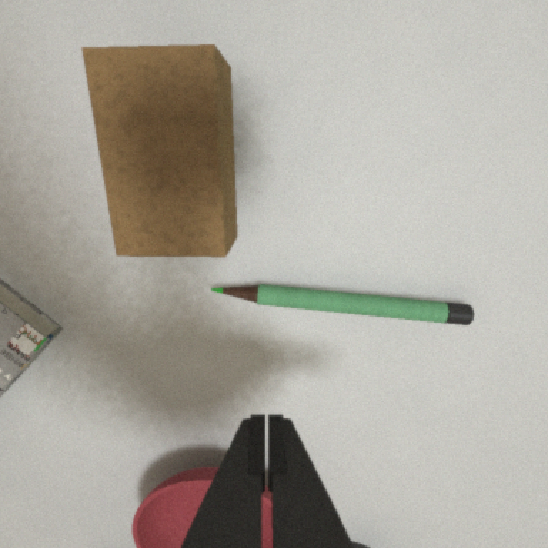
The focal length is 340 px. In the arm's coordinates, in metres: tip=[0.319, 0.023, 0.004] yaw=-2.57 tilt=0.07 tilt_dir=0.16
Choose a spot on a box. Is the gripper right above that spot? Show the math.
Box: at (166, 147)
Going straight down, the gripper lands at: (274, 332)
Error right in the picture ~ -0.039 m
Error up in the picture ~ 0.095 m
Picture right, in the arm's axes = (cos(yaw), sin(yaw)) = (cos(-2.57), sin(-2.57)) = (-0.841, -0.541)
Picture up, in the arm's axes = (-sin(yaw), cos(yaw)) = (0.541, -0.841)
Move = error right * picture right + error up * picture up = -0.039 * (-0.841, -0.541) + 0.095 * (0.541, -0.841) = (0.084, -0.059) m
Goal = tip + move = (0.319, 0.023) + (0.084, -0.059) = (0.403, -0.036) m
Length of the move = sqrt(0.084**2 + (-0.059)**2) = 0.103 m
Lined up (within 0.02 m)? 0.103 >= 0.02, so no
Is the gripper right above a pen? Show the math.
Pen: at (353, 303)
Going straight down, the gripper lands at: (274, 332)
Error right in the picture ~ 0.039 m
Error up in the picture ~ 0.024 m
Picture right, in the arm's axes = (cos(yaw), sin(yaw)) = (cos(-2.57), sin(-2.57)) = (-0.841, -0.541)
Picture up, in the arm's axes = (-sin(yaw), cos(yaw)) = (0.541, -0.841)
Move = error right * picture right + error up * picture up = 0.039 * (-0.841, -0.541) + 0.024 * (0.541, -0.841) = (-0.020, -0.041) m
Goal = tip + move = (0.319, 0.023) + (-0.020, -0.041) = (0.299, -0.018) m
Length of the move = sqrt((-0.020)**2 + (-0.041)**2) = 0.046 m
Lined up (within 0.02 m)? 0.046 >= 0.02, so no
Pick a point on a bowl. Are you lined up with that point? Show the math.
Bowl: at (180, 510)
Going straight down, the gripper lands at: (274, 332)
Error right in the picture ~ -0.063 m
Error up in the picture ~ -0.135 m
Picture right, in the arm's axes = (cos(yaw), sin(yaw)) = (cos(-2.57), sin(-2.57)) = (-0.841, -0.541)
Picture up, in the arm's axes = (-sin(yaw), cos(yaw)) = (0.541, -0.841)
Move = error right * picture right + error up * picture up = -0.063 * (-0.841, -0.541) + (-0.135) * (0.541, -0.841) = (-0.020, 0.148) m
Goal = tip + move = (0.319, 0.023) + (-0.020, 0.148) = (0.299, 0.171) m
Length of the move = sqrt((-0.020)**2 + 0.148**2) = 0.149 m
Lined up (within 0.02 m)? 0.149 >= 0.02, so no
